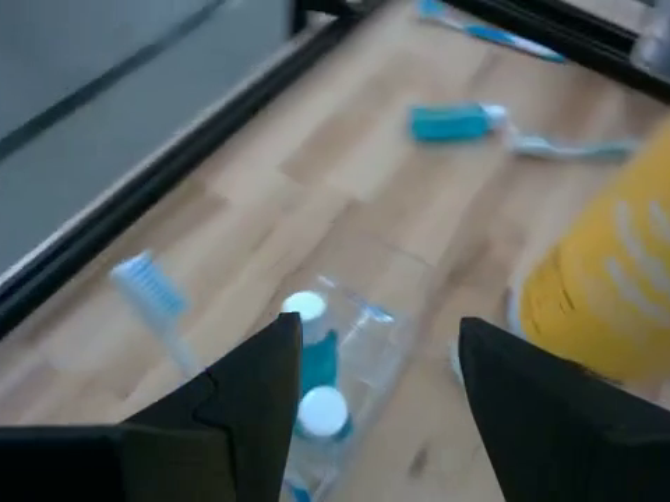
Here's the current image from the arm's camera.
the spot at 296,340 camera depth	96 mm
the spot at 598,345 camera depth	263 mm
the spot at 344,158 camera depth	419 mm
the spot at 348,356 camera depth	324 mm
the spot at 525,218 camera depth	400 mm
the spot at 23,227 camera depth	1344 mm
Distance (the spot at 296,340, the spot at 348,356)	235 mm
